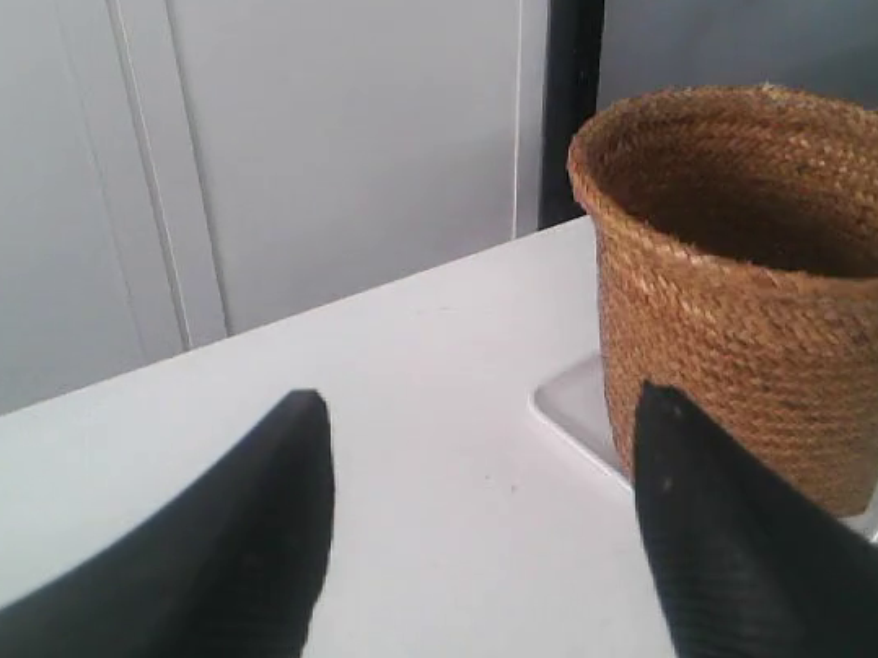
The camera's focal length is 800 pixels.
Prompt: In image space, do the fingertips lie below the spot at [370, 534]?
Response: No.

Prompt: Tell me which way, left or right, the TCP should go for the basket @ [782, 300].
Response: Right!

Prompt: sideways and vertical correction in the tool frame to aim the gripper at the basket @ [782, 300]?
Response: Move 158 millimetres right and 105 millimetres down.

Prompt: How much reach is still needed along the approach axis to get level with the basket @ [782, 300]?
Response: Around 271 millimetres forward.

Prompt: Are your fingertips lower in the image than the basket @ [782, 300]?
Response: Yes.

